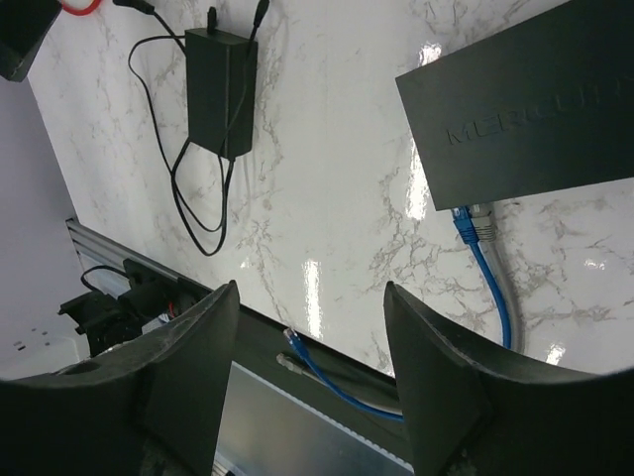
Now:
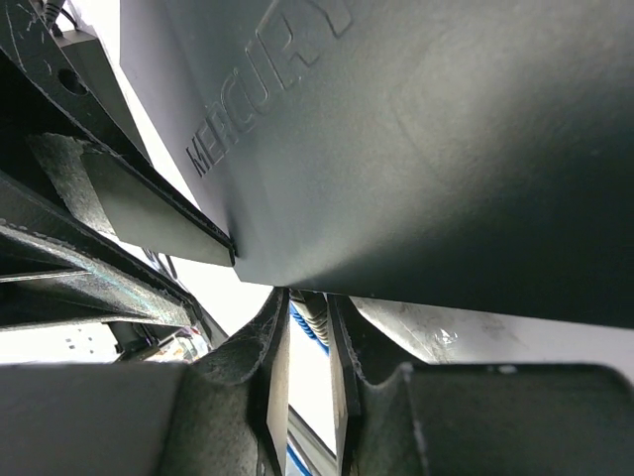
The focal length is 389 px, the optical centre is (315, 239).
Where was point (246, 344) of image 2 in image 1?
on the gripper
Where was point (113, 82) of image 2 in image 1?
[255, 77]
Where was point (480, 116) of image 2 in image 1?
out of view
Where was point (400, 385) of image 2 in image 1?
on the gripper
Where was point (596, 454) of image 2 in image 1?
on the gripper
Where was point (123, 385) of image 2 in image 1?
on the gripper
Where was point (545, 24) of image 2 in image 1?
out of view
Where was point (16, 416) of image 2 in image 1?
on the gripper
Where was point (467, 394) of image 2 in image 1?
on the gripper
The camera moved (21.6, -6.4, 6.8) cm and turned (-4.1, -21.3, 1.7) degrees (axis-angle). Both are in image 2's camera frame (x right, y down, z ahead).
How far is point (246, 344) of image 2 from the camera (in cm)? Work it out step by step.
In image 1: it moves with the camera, so can't triangulate
Depth: about 8.8 cm
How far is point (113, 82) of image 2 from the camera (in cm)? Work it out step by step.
In image 1: (255, 77)
Lens distortion: small
Without the rotation = (255, 77) rotated by (4.1, 21.3, -1.7) degrees = (396, 41)
Parallax in x = 396 - 113 = 283 px
Pixels from centre = 396 - 315 = 81 px
Depth = (focal length * move right - pixels from centre * move ahead) / parallax = (389 * 21.6 - 81 * 6.8) / 283 = (8402.4 - 550.8) / 283 = 7851.6 / 283 = 27.7 cm
